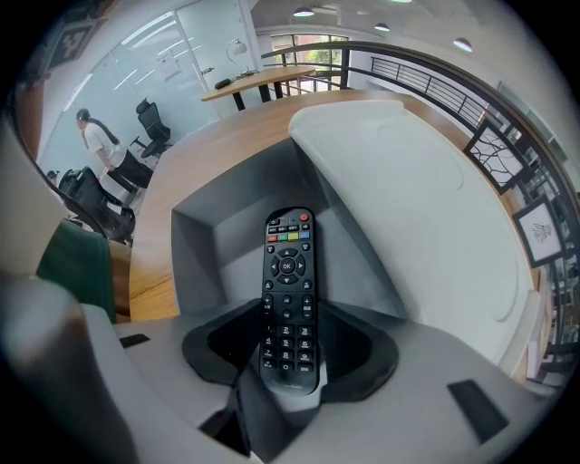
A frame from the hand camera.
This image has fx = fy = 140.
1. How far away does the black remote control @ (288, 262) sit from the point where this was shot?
0.102 meters
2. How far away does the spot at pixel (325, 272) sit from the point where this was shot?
0.110 meters
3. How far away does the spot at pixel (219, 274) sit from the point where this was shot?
0.125 meters
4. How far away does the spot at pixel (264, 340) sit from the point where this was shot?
0.086 meters
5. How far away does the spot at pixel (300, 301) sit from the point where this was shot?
0.092 meters
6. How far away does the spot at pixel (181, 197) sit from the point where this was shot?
0.189 meters
